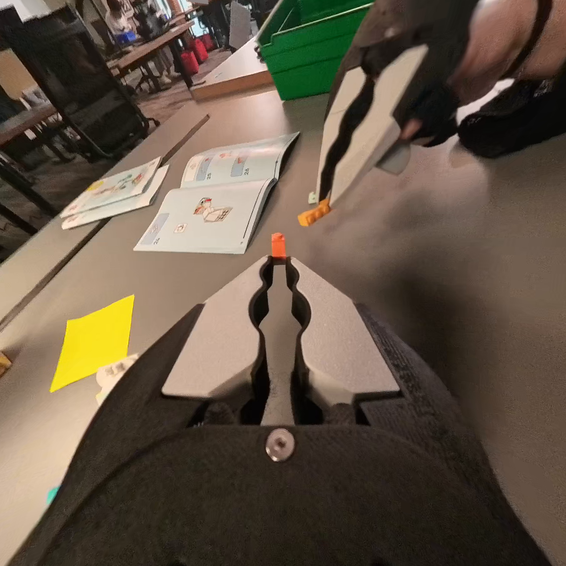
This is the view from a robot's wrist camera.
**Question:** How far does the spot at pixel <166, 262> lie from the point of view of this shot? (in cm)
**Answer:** 28.2 cm

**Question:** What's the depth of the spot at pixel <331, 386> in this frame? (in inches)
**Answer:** 2.6 in

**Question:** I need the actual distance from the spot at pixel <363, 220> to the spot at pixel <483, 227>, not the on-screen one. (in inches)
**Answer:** 3.7 in

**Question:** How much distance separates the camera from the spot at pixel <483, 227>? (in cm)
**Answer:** 19.2 cm

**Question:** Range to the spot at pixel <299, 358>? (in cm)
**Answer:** 7.5 cm

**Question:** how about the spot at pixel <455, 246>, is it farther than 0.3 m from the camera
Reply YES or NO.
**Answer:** NO

